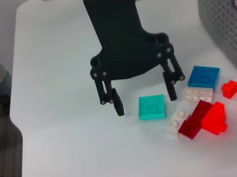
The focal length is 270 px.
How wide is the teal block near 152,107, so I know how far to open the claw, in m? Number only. 0.033
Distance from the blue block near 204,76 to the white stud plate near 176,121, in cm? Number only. 7.2
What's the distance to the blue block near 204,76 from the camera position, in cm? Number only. 33.7
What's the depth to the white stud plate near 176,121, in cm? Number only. 31.5
